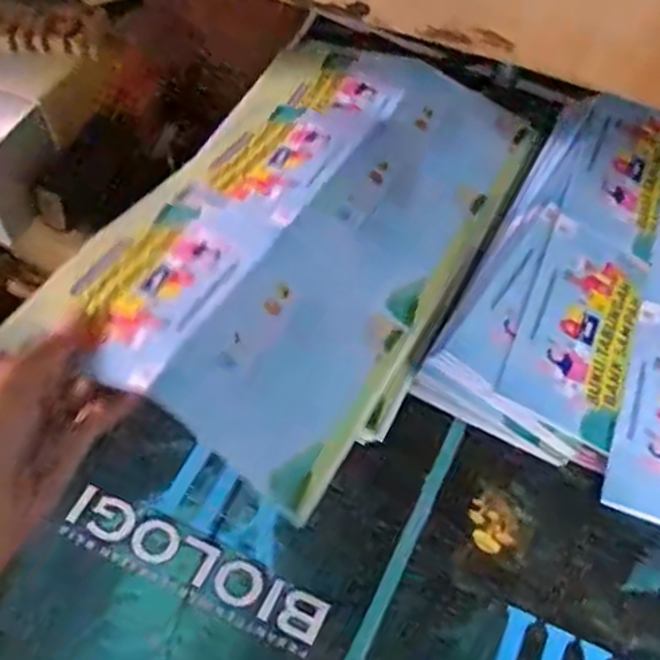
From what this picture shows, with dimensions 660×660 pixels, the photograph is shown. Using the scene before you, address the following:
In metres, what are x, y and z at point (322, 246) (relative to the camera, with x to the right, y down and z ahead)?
(-0.005, -0.054, 0.534)

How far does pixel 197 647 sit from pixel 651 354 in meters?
0.343

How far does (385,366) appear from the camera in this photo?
1.693ft

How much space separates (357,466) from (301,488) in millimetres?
79

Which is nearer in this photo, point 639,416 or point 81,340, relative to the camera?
point 81,340

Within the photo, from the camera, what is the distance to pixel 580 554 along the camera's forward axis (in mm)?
502

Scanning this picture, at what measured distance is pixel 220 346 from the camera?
45.6 centimetres

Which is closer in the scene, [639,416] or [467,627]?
[467,627]

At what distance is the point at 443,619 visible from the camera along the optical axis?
48.4cm

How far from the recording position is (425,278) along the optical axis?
0.563 meters

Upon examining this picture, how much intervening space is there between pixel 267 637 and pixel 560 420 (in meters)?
0.222

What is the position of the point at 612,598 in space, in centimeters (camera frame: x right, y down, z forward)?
(16.7, 15.9, 48.9)

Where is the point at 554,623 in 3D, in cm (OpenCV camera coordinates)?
(13.0, 16.9, 48.2)

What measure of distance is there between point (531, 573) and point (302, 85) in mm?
410

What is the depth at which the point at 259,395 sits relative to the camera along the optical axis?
45.8cm

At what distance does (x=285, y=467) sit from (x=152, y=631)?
4.85 inches

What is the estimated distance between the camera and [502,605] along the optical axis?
487 mm

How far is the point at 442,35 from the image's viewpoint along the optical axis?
484 millimetres

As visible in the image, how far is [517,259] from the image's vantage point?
1.855 ft

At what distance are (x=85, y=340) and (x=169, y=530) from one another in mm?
129

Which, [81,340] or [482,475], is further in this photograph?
[482,475]
